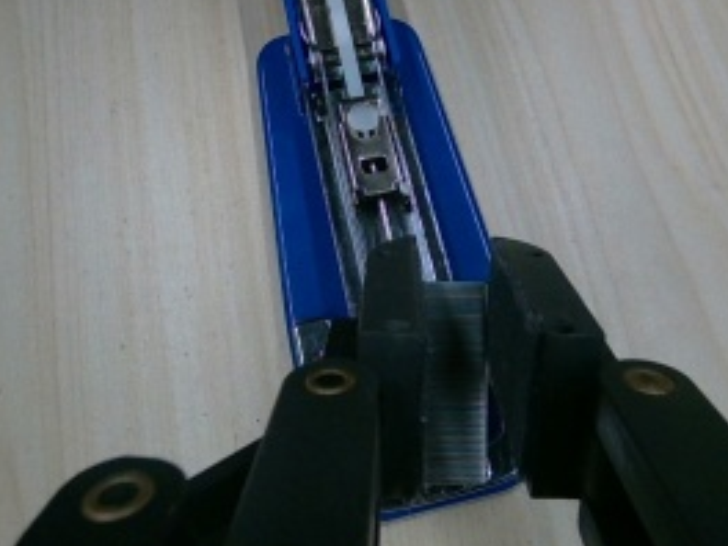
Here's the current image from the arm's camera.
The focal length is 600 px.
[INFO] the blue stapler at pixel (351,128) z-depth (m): 0.144
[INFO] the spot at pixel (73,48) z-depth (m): 0.184
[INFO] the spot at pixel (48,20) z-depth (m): 0.187
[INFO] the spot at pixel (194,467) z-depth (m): 0.154
